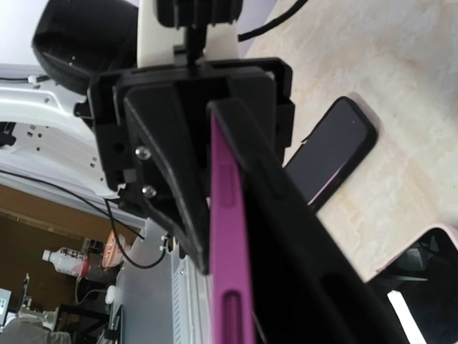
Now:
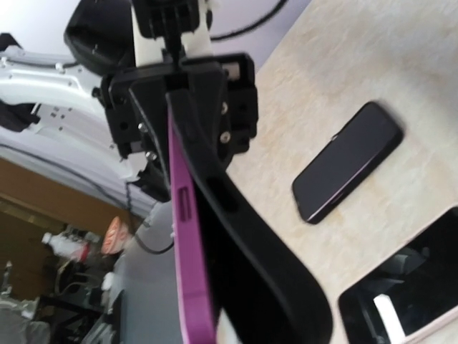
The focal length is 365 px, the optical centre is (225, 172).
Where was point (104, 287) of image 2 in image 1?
[107, 301]
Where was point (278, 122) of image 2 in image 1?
hidden
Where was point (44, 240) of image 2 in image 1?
[44, 257]
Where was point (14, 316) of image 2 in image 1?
[35, 328]
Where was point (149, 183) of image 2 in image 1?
[127, 200]
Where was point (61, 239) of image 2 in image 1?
[60, 255]
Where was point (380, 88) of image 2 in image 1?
[352, 80]
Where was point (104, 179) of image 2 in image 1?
[94, 193]
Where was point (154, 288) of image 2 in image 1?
[147, 304]
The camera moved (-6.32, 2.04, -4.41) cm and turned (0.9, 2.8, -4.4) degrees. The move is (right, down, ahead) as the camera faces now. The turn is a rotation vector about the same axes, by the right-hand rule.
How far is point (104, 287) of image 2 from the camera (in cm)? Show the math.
Match in image 1: (107, 301)
Lens distortion: too large to triangulate
Depth by eye ≈ 101.9 cm
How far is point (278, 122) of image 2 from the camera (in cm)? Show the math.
Match in image 1: hidden, so can't triangulate
Depth by eye ≈ 58.1 cm
